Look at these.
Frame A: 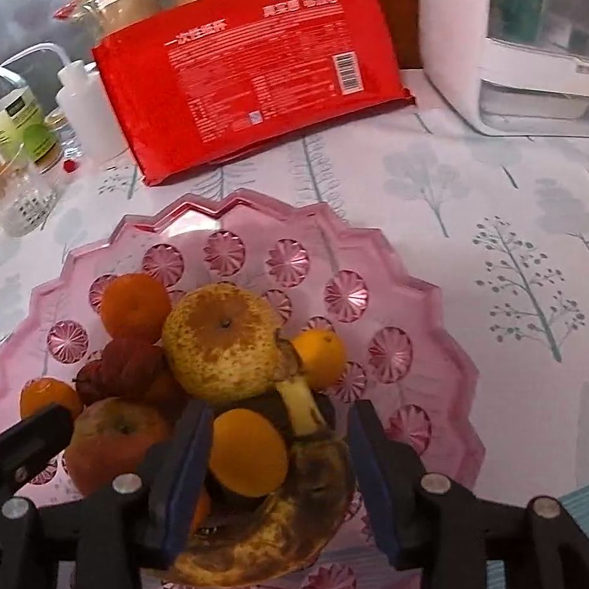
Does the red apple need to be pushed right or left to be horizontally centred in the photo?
Right
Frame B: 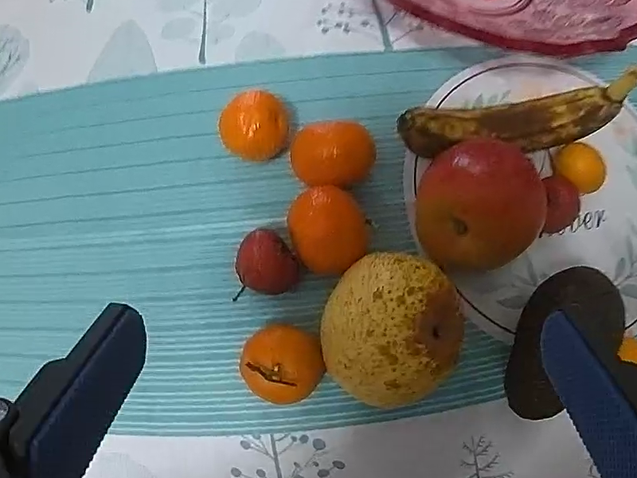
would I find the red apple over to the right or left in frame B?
Right
